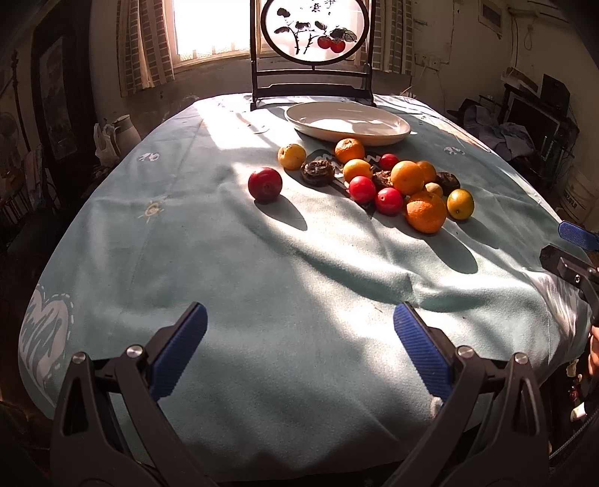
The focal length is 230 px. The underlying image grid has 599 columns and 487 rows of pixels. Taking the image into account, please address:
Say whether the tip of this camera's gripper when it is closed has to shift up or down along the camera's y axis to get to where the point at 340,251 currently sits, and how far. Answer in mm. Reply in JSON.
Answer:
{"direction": "up", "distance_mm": 23}

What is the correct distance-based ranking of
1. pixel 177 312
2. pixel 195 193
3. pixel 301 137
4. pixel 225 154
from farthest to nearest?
pixel 301 137, pixel 225 154, pixel 195 193, pixel 177 312

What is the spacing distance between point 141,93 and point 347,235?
4.923ft

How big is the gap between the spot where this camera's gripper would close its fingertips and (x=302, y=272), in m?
0.059

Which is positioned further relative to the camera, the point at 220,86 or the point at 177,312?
the point at 220,86

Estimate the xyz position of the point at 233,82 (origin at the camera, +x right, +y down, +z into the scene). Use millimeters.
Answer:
(-362, -851, 1014)

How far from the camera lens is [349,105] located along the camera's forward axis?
1.629ft

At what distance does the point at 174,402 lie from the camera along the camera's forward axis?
103mm

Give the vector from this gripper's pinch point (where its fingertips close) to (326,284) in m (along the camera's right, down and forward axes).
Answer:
(0.022, 0.002, 0.051)

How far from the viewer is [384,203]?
233mm

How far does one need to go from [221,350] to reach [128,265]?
141mm

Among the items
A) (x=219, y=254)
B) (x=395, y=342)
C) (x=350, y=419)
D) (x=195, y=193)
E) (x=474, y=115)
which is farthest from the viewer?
(x=474, y=115)

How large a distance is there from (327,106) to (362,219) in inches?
15.54

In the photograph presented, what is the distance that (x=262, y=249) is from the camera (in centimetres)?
20.8

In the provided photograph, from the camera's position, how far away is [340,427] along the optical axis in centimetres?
9.4

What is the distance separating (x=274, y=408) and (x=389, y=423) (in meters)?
0.067

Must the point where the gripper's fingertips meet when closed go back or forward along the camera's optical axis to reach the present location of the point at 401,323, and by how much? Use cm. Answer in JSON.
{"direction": "back", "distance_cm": 2.9}

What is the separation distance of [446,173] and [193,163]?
39.2 centimetres

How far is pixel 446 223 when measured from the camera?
0.237 meters

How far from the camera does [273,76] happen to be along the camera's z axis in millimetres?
1021

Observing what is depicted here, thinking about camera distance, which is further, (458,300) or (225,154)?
(225,154)

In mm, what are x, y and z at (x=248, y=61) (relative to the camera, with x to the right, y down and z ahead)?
(-276, -944, 944)

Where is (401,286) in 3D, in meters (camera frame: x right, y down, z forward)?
(0.083, 0.040, 0.170)

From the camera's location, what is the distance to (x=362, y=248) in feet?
0.691

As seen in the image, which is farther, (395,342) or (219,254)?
(219,254)

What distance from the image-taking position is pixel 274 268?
0.631ft

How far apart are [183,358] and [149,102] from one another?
151.6 centimetres
